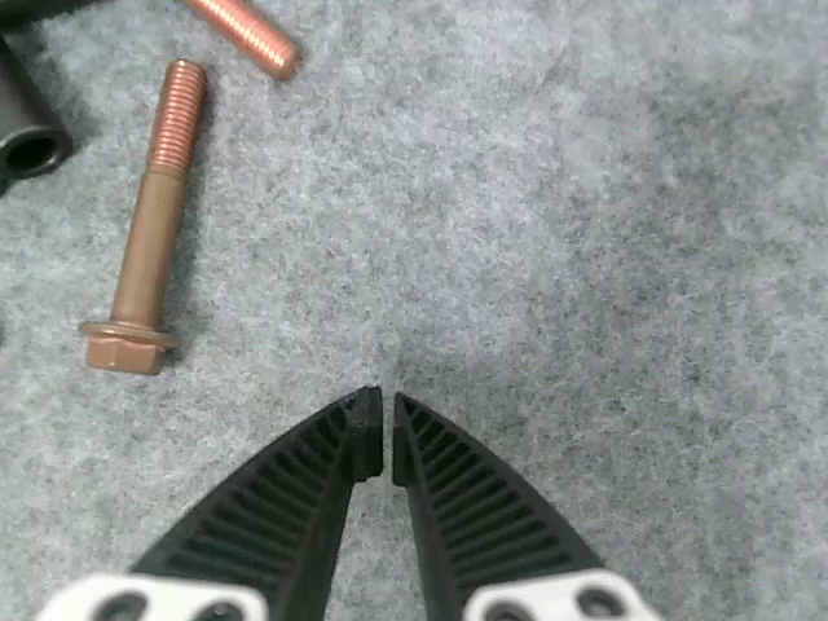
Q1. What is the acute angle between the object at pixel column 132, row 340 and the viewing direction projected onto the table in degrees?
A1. 5°

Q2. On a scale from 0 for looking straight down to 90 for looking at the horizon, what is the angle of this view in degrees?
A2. 6°

